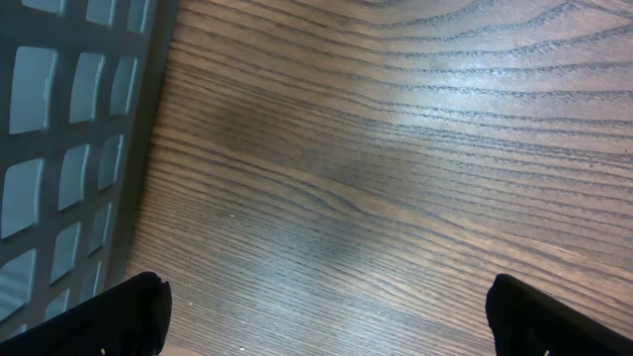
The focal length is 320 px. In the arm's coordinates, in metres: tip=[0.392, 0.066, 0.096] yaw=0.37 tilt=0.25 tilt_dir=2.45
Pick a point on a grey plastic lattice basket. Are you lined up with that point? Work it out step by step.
Grey plastic lattice basket: pixel (80, 77)
Going straight down, the gripper lands at: (336, 194)
Gap right in the image ≈ -0.086 m
Gap up in the image ≈ 0.062 m
Image right, in the arm's axes = (cos(yaw), sin(yaw)) = (cos(0.37), sin(0.37)) = (0.932, 0.362)
Image up, in the arm's axes = (-sin(yaw), cos(yaw)) = (-0.362, 0.932)
Move = gap right * image right + gap up * image up = -0.086 * (0.932, 0.362) + 0.062 * (-0.362, 0.932) = (-0.103, 0.027) m
Goal = tip + move = (0.392, 0.066) + (-0.103, 0.027) = (0.289, 0.093) m
Length of the move = sqrt((-0.103)^2 + 0.027^2) = 0.106 m
Lined up (within 0.02 m)? 0.106 >= 0.02, so no
